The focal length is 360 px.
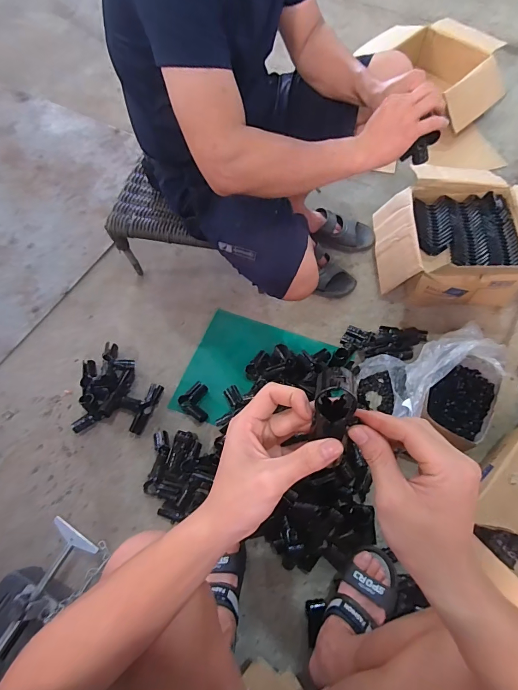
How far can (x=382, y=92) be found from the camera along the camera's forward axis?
71.6 cm

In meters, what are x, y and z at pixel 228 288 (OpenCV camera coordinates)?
(-0.087, -0.159, 1.087)

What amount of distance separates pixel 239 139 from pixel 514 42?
184.2 centimetres

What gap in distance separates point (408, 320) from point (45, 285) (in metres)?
1.046

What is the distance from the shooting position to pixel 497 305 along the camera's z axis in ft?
3.308

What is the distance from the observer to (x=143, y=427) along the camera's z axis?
2.895 feet

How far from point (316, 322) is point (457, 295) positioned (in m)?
0.377

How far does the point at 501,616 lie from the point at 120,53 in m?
0.926

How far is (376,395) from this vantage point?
2.997ft

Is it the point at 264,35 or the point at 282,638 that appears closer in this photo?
the point at 282,638

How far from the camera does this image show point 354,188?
4.184 ft

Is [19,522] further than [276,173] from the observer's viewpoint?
Yes

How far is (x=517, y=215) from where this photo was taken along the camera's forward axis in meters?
0.998

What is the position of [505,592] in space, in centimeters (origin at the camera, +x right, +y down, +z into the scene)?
(43.5, 43.6, 59.6)

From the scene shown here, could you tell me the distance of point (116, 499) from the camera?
81.1cm

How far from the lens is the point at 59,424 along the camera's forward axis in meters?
0.897

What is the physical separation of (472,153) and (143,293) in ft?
3.928

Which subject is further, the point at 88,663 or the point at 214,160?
the point at 214,160

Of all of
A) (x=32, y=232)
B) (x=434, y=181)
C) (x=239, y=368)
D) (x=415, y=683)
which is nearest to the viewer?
(x=415, y=683)

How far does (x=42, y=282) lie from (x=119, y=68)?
0.628 m

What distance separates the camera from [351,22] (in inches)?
71.28

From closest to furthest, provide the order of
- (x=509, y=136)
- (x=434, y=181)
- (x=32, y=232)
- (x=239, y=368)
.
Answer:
(x=239, y=368) → (x=434, y=181) → (x=32, y=232) → (x=509, y=136)

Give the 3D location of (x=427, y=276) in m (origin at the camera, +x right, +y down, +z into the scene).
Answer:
(0.433, -0.172, 0.940)
